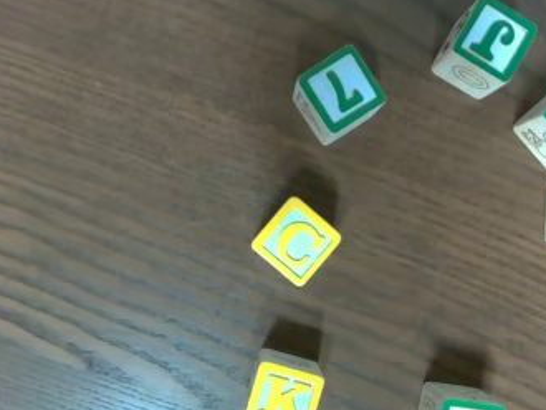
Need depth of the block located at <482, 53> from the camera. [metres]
Around 0.239 m.

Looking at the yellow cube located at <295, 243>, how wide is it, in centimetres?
Around 2.9 cm.

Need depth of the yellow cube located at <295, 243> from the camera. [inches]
Around 9.4 in.

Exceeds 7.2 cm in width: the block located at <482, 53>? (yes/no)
No.

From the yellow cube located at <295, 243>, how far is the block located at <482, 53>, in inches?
Around 4.7 in.

